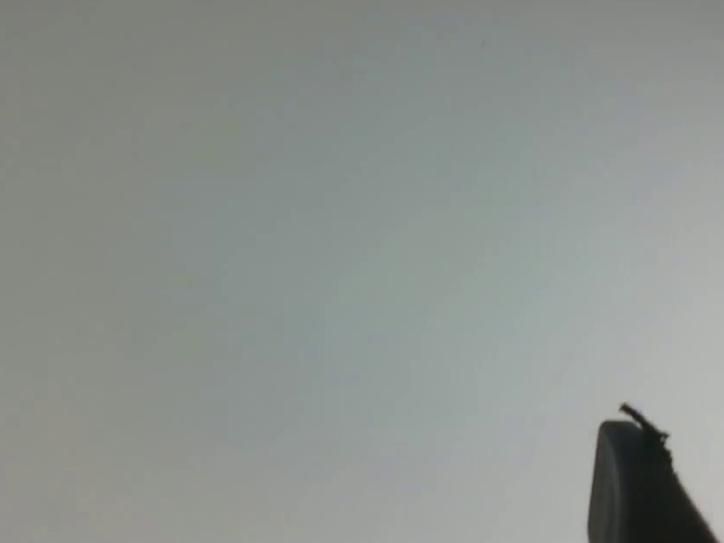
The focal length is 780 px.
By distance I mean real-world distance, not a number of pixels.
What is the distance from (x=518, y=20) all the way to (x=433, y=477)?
0.747 ft

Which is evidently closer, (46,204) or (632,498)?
(632,498)

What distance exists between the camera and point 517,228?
37.9 cm

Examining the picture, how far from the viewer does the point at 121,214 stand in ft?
1.21

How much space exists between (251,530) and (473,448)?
0.11 meters

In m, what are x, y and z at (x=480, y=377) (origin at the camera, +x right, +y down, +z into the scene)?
(0.057, 0.051, 0.373)

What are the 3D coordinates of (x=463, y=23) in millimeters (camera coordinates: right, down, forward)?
(50, -122, 386)

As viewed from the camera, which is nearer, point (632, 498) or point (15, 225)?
point (632, 498)

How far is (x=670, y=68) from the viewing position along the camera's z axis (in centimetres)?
39.1

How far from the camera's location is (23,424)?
36.1 cm

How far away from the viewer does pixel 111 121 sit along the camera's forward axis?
372 millimetres

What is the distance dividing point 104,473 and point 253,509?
6.9 cm

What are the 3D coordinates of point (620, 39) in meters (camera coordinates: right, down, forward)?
(0.130, -0.117, 0.390)

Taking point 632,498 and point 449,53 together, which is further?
point 449,53

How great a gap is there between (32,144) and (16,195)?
0.96 inches

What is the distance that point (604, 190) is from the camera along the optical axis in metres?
0.38

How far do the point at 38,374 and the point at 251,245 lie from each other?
110mm

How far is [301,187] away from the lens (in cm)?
37.5

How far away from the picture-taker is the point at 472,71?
1.260 ft

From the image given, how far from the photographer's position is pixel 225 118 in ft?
1.23

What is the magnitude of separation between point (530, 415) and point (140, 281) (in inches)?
7.62
